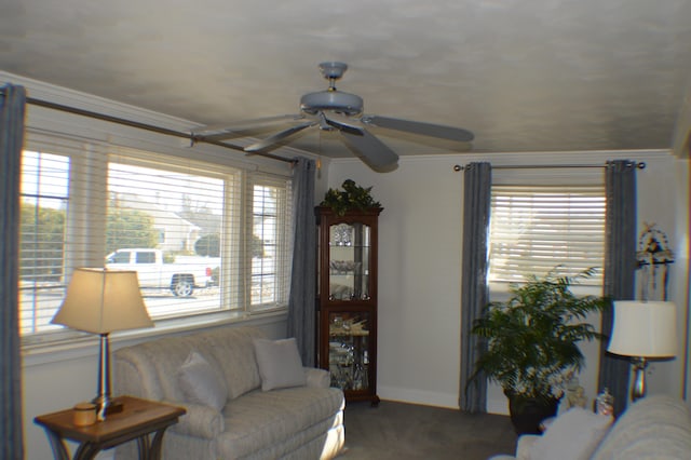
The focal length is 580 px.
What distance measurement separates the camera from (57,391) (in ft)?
11.8

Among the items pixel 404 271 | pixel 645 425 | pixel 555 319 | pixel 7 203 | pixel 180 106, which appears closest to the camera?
pixel 645 425

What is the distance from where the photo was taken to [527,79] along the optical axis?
10.5 feet

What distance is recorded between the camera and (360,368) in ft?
19.3

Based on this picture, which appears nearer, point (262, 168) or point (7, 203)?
point (7, 203)

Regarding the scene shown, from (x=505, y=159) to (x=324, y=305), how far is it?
2.29m

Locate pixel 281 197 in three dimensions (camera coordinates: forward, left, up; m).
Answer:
(5.77, 0.63, 0.33)

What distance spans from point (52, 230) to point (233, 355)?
158cm

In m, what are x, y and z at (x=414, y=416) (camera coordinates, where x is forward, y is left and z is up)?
(5.53, -0.65, -1.76)

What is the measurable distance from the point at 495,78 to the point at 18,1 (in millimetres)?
2281

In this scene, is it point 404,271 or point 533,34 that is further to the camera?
point 404,271

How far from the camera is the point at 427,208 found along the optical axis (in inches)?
238

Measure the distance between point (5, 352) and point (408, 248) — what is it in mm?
3930

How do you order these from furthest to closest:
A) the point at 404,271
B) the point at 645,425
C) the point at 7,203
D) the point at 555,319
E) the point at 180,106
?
the point at 404,271, the point at 555,319, the point at 180,106, the point at 7,203, the point at 645,425

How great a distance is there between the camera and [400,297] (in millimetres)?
6137

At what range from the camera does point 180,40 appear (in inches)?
107

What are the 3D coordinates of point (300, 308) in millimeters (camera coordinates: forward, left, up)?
(5586, 429, -749)

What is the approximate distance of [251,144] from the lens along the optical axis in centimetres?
512

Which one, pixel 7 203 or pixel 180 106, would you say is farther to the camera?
pixel 180 106

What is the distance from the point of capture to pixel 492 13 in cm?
231

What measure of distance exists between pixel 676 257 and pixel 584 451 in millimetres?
3133

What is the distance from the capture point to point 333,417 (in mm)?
4398

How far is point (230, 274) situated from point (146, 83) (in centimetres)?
209
